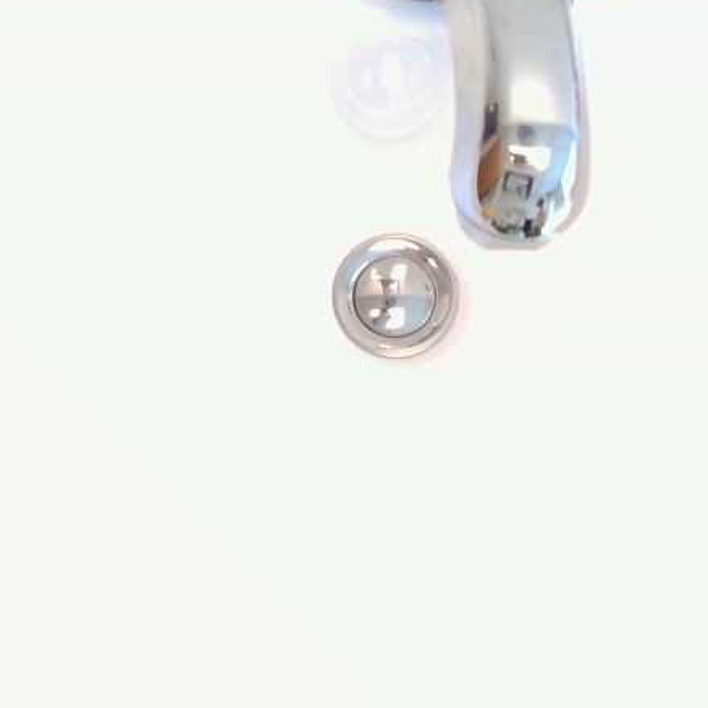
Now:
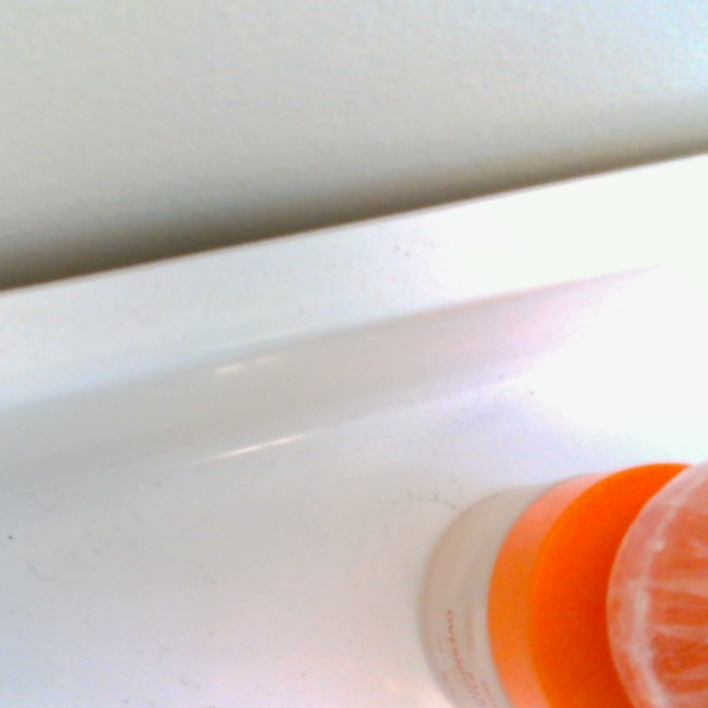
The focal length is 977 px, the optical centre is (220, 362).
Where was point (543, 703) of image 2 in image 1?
out of view
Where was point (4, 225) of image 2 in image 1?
out of view
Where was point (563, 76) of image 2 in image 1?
out of view
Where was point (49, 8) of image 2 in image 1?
out of view
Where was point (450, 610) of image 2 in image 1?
out of view
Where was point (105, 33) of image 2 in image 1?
out of view
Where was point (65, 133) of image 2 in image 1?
out of view
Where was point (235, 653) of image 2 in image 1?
out of view
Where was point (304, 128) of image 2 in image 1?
out of view
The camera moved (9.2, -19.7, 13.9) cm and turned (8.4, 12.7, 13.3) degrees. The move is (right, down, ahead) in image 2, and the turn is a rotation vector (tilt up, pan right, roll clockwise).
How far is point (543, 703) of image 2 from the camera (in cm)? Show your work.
Same point in image 1: out of view, so can't triangulate
Estimated depth ≈ 16.3 cm
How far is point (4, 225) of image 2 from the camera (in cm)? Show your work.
Same point in image 1: out of view, so can't triangulate
Estimated depth ≈ 21.8 cm
